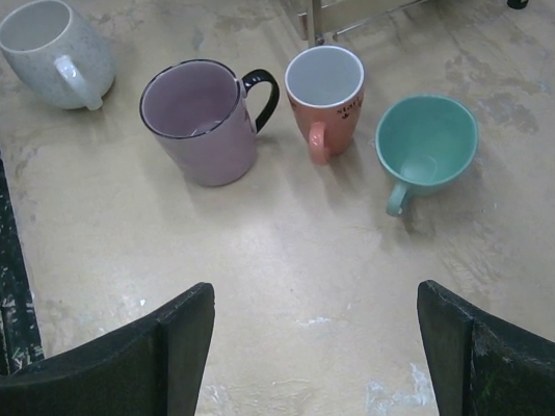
<question>Tap the black handle on its side farthest from the cup. Does it scoot left or right as the camera sees it?</question>
<answer>Left.</answer>
<question>To stack the black handle on top of the teal mug at pixel <427, 135>, which way across the picture must the black handle be moved, left or right?</question>
<answer>Right.</answer>
<question>Reading the image from its right edge, does the cup come later than the teal mug at pixel <427, 135>?</question>
<answer>Yes.</answer>
<question>Tapping the purple mug at pixel <193, 110> on its left edge sends it which way, toward the centre or away from the centre of the image?</question>
<answer>Toward the centre.</answer>
